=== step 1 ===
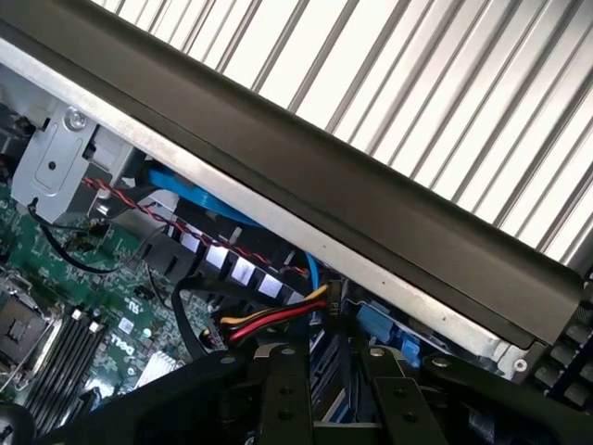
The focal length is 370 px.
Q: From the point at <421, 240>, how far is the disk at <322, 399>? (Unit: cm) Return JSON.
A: {"estimate_cm": 9.1}
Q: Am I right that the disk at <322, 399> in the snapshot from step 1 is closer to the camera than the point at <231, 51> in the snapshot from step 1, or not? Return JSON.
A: {"estimate": true}
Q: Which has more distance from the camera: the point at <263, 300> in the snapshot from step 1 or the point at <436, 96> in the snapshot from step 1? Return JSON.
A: {"estimate": "point at <436, 96> in the snapshot from step 1"}
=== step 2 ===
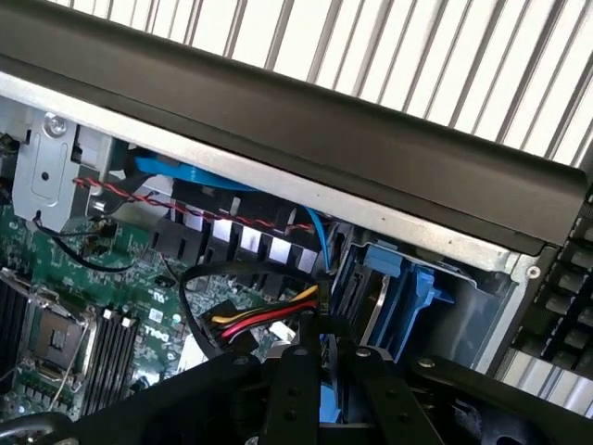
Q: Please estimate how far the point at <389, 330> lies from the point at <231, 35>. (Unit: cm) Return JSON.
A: {"estimate_cm": 28.0}
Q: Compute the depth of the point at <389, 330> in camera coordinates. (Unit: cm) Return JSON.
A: {"estimate_cm": 21.3}
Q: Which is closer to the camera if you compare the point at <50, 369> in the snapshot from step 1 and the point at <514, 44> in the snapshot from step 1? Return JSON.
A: {"estimate": "point at <514, 44> in the snapshot from step 1"}
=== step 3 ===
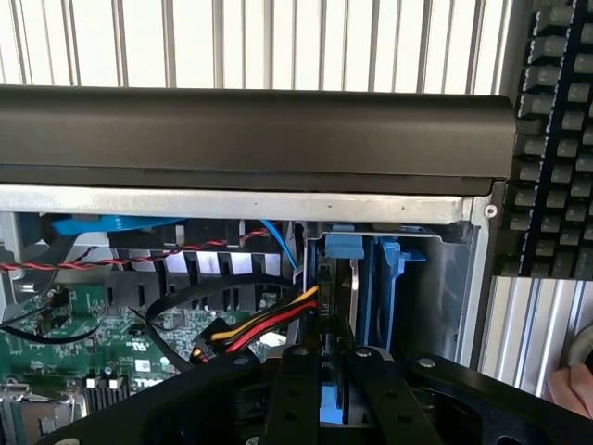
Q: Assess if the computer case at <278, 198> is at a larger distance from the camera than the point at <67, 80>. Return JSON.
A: {"estimate": false}
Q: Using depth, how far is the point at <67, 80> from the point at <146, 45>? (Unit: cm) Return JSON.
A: {"estimate_cm": 7.4}
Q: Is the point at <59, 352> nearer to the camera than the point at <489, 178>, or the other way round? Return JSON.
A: {"estimate": "point at <489, 178>"}
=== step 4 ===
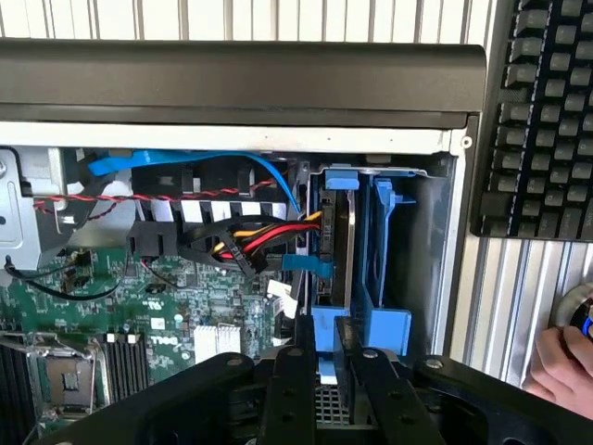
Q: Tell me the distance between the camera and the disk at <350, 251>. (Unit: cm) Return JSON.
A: {"estimate_cm": 19.8}
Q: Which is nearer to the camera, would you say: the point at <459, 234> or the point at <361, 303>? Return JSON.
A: {"estimate": "point at <459, 234>"}
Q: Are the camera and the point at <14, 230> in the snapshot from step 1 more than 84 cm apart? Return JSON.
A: {"estimate": false}
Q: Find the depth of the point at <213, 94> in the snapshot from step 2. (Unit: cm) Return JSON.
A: {"estimate_cm": 15.3}
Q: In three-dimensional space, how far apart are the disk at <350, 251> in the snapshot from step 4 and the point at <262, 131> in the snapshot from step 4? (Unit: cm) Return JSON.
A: {"estimate_cm": 7.9}
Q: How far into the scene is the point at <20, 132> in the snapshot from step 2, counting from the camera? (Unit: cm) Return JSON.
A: {"estimate_cm": 25.4}
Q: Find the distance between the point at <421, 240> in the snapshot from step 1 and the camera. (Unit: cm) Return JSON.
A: {"estimate_cm": 14.6}
